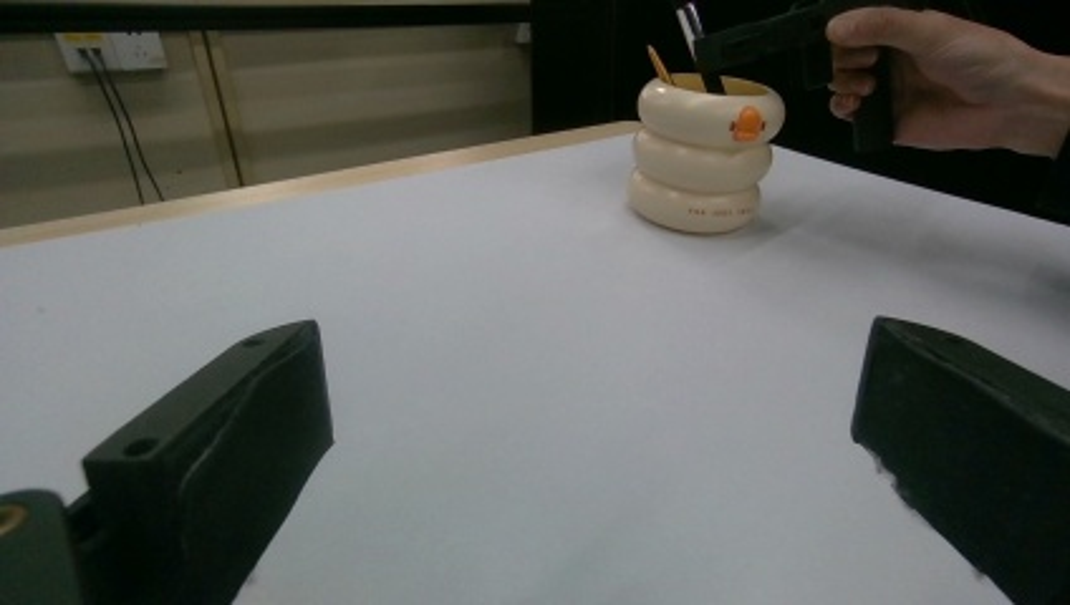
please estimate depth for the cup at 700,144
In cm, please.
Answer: Approx. 36.9 centimeters
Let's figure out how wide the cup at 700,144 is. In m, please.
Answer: Approx. 0.097 meters
